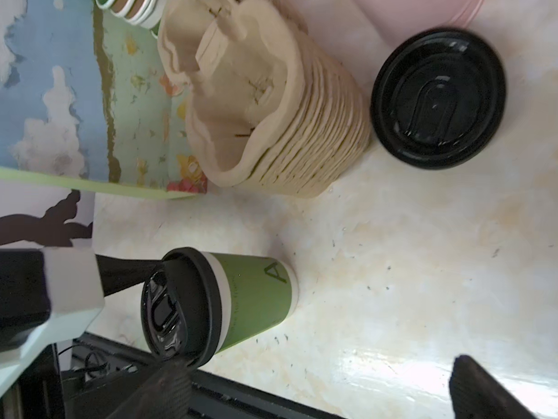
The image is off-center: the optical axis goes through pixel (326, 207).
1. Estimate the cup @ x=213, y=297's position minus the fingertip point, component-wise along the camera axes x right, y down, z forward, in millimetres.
(-75, 17, 131)
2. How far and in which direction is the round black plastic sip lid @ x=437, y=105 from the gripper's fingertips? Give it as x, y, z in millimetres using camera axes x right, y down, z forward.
(90, -115, 133)
